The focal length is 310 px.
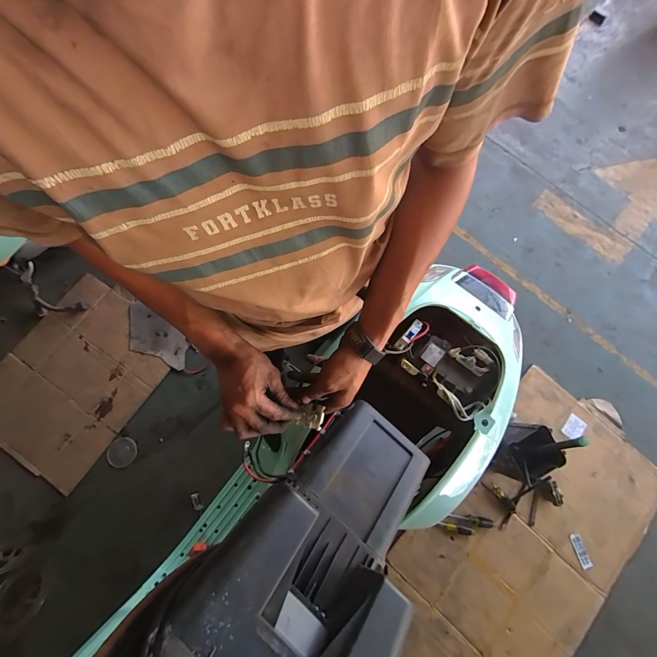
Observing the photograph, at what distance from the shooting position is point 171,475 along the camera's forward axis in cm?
130.1

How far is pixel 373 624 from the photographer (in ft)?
1.24

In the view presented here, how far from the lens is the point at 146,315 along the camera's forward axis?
141.4cm

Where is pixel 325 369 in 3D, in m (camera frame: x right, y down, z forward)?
(-0.003, 0.054, 0.418)

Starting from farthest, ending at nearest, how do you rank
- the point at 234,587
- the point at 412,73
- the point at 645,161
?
the point at 645,161
the point at 234,587
the point at 412,73

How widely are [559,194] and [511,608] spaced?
1917 mm

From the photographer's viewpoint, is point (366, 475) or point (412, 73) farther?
point (366, 475)

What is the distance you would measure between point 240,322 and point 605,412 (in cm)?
168.5

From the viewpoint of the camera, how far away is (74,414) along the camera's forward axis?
1.33m

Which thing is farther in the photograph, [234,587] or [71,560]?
[71,560]

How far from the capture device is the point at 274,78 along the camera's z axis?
15.4cm

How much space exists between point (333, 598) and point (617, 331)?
1746 mm

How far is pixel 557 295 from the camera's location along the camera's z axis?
5.069 ft

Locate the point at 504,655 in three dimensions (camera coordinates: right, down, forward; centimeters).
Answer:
(66.6, 124.0, 118.4)

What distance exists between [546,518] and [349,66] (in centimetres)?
169.2

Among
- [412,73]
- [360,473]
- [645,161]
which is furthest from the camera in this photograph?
[645,161]

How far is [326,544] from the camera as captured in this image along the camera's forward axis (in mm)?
476

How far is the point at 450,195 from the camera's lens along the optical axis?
0.34m

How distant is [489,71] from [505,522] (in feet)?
5.10

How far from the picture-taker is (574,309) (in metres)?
1.52

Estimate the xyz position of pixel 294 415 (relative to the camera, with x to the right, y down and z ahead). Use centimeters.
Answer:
(-4.6, 12.0, 43.0)

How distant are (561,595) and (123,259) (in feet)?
6.03

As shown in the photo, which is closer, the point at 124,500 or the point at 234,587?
the point at 234,587
